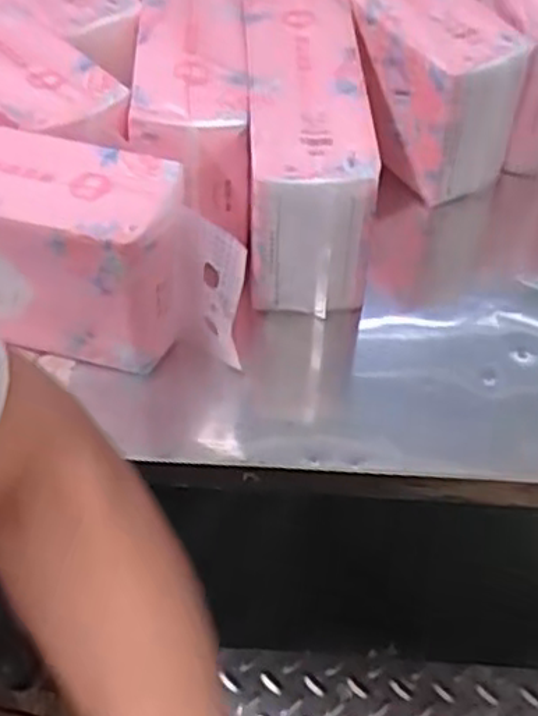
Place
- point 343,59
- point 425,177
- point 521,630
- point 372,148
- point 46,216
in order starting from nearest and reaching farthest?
1. point 46,216
2. point 372,148
3. point 343,59
4. point 425,177
5. point 521,630

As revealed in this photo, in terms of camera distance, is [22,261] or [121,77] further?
[121,77]

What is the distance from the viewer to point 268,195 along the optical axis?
0.592m

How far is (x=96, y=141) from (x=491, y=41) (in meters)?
0.329

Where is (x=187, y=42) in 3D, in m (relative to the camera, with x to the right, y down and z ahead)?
(-0.062, -0.239, 0.672)

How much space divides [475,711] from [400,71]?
0.578 metres

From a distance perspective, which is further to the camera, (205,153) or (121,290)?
(205,153)

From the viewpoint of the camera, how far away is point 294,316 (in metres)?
0.678

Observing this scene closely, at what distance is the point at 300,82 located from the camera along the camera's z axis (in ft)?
2.134

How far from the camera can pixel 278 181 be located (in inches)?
23.15

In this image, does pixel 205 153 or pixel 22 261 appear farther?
pixel 205 153

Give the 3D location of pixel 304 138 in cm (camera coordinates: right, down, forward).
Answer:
(2.4, -15.1, 61.1)

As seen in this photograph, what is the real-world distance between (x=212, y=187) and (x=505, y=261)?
305 mm

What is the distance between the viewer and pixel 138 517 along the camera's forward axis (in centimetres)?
36.1

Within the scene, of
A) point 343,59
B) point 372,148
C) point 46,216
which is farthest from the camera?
point 343,59

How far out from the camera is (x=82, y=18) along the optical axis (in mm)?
688

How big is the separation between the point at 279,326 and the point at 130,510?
13.54 inches

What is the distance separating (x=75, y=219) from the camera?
0.546 metres

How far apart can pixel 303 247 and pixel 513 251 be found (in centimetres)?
29.0

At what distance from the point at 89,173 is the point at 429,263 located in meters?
0.378

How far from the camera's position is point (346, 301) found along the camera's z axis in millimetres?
680

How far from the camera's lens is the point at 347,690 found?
32.45 inches

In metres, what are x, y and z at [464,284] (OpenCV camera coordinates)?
(0.188, -0.070, 0.848)
